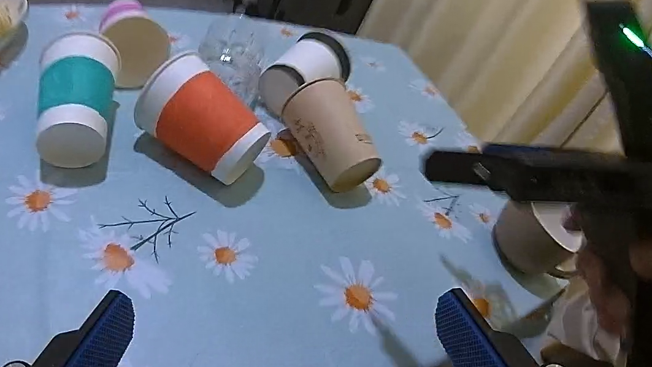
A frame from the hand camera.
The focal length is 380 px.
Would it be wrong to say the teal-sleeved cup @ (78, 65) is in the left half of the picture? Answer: no
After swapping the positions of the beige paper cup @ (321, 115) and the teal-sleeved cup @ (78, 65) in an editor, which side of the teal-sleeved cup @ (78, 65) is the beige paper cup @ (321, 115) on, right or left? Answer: left
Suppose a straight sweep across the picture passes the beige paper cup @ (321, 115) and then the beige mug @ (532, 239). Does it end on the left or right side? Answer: right
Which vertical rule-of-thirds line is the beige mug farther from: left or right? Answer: left
